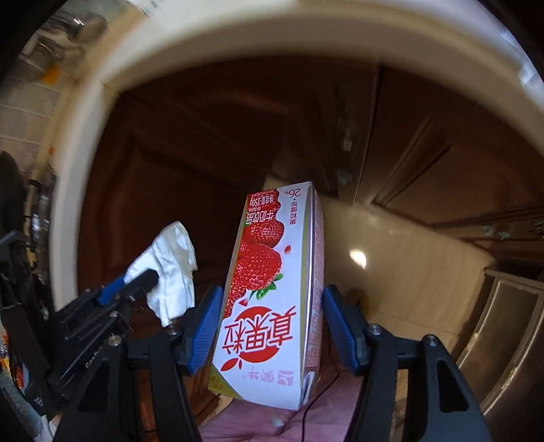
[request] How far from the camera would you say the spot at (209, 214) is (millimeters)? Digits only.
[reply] 577
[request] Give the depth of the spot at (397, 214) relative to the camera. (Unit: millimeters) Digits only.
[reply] 625
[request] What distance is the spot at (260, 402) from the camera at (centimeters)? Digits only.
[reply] 7.7
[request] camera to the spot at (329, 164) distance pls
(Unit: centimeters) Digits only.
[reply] 36.1
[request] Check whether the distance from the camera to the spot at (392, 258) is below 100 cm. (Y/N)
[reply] Y.
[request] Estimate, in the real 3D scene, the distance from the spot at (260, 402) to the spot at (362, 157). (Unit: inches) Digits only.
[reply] 11.5
